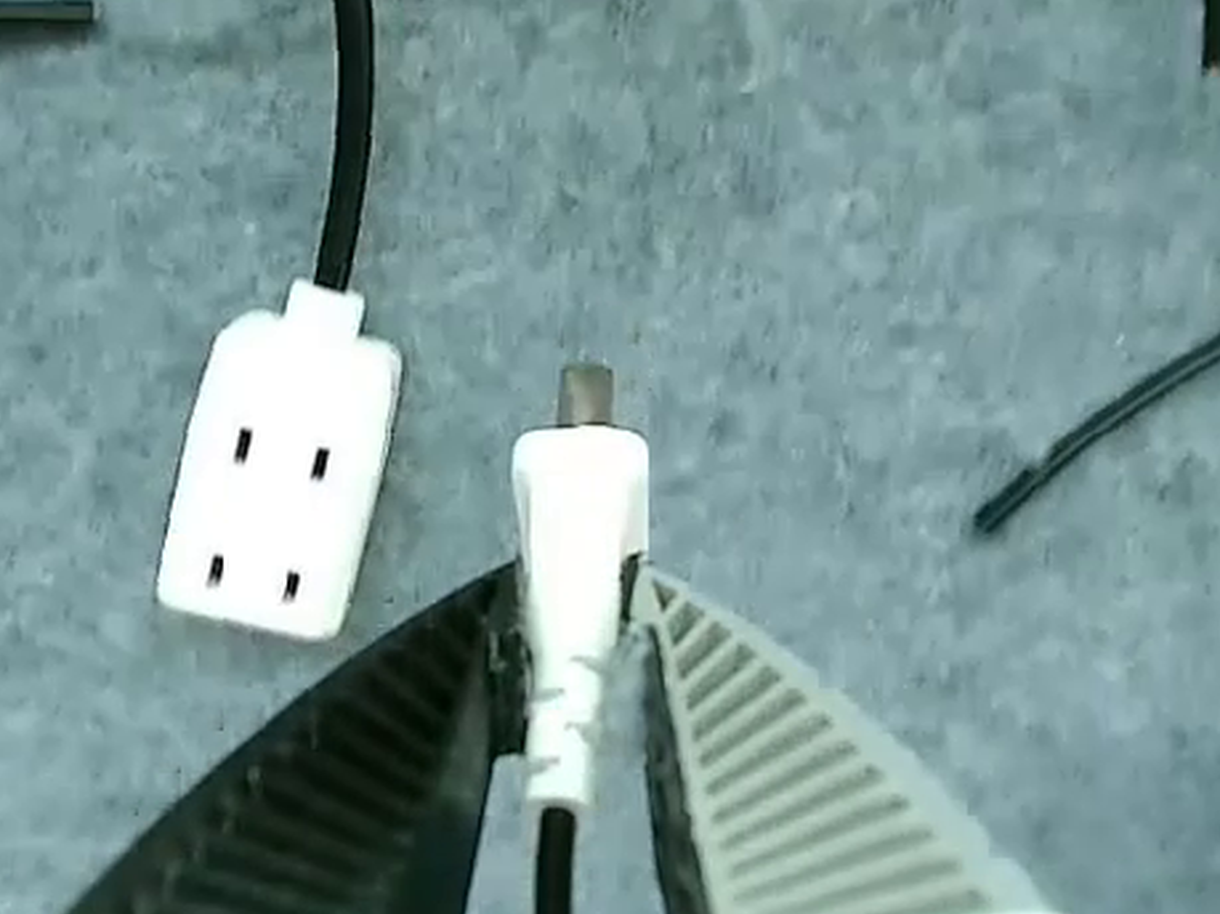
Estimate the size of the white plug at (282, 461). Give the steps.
Physical span ≈ 5.4 cm
Edge pixels: (246, 624), (321, 290)
Span in pixels = √((321 - 246)² + (624 - 290)²) = 342 px
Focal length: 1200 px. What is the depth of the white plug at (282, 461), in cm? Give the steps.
Distance from the camera = focal length · physical span / span in pixels = 1200 · 5.4 / 342 = 18.9 cm
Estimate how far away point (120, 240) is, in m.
0.194
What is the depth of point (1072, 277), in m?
0.200
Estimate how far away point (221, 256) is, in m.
0.195
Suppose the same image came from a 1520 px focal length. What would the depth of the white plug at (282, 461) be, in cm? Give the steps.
Distance from the camera = focal length · physical span / span in pixels = 1520 · 5.4 / 342 = 24.0 cm
